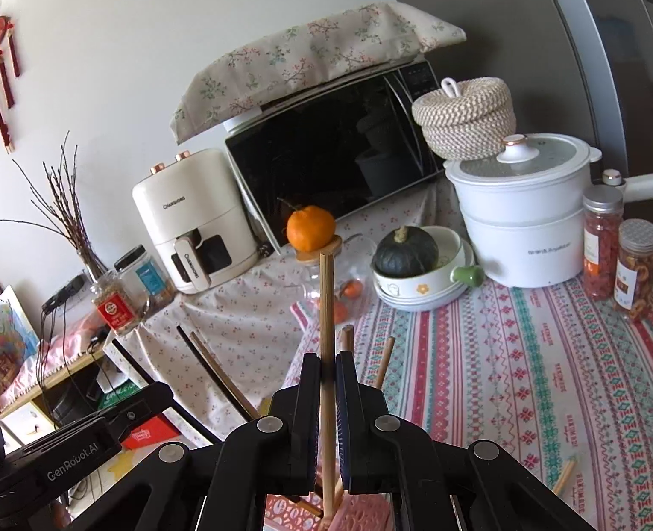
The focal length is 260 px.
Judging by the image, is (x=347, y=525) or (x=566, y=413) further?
(x=566, y=413)

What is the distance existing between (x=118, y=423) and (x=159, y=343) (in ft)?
2.086

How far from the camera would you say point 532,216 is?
0.334m

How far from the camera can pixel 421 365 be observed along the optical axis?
38.9 centimetres

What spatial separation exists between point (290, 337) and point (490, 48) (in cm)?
85.6

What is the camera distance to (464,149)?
1.398 ft

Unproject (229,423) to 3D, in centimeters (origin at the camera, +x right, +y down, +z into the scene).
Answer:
(-23.5, 38.0, 67.1)

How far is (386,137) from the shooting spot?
60.2 cm

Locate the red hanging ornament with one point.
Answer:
[7,89]

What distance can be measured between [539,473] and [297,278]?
0.596 m

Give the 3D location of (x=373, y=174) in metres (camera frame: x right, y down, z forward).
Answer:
(0.096, -0.186, 0.626)

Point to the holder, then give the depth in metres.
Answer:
(360, 521), 0.195 metres

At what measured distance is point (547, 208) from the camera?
12.57 inches

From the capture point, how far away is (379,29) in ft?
1.587

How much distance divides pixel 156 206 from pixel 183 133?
8.39 inches

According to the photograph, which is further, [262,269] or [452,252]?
[262,269]

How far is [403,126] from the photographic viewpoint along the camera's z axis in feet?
1.962

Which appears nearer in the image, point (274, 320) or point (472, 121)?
point (472, 121)

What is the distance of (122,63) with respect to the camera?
2.155 ft
